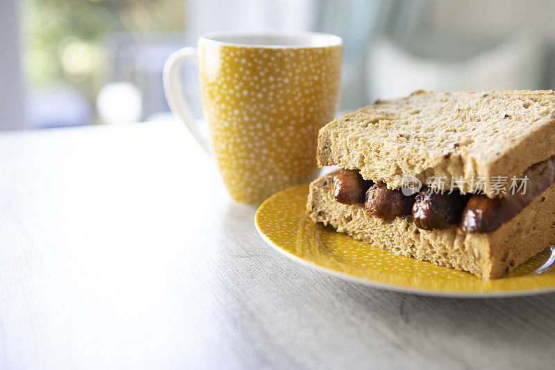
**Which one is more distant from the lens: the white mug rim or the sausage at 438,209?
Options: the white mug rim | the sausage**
the white mug rim

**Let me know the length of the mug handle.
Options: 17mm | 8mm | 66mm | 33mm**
66mm

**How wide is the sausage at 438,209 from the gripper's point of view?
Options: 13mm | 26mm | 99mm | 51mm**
26mm

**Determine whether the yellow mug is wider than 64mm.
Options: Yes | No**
Yes

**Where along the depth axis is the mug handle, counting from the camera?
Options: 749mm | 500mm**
500mm

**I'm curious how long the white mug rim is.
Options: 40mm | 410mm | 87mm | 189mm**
87mm

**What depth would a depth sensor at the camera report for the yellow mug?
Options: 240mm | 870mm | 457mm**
457mm

